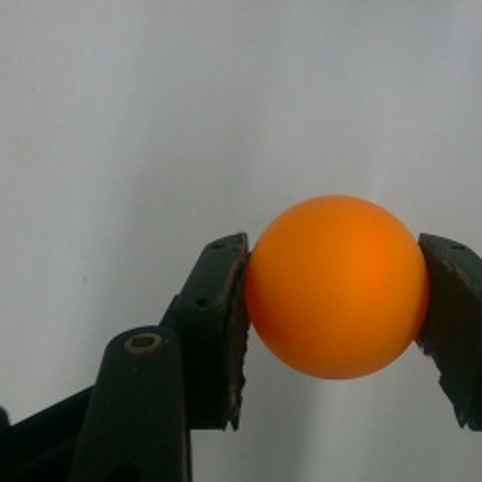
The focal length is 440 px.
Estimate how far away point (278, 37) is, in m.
0.21
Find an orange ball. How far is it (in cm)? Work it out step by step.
Pixel: (334, 276)
Edges: (272, 223), (401, 352)
Size in pixels = sqrt((401 - 272)^2 + (352 - 223)^2) = 182 px
Real size: about 3.4 cm
Distance = focal length * real size / size in pixels = 440 * 3.4 / 182 = 8.2 cm
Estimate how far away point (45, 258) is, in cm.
21.3
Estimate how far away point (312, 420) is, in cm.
18.8
